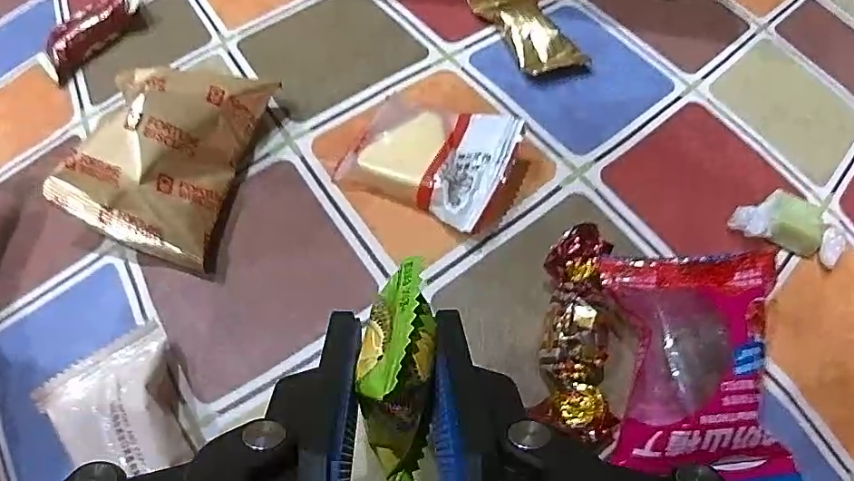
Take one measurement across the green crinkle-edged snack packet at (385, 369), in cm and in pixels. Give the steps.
Real size ≈ 1.4 cm
Edge pixels: (356, 368), (431, 373)
Size in pixels = √((431 - 356)² + (373 - 368)²) = 75 px
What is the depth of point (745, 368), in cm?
11.6
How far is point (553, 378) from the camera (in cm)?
14.5
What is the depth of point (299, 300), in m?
0.171
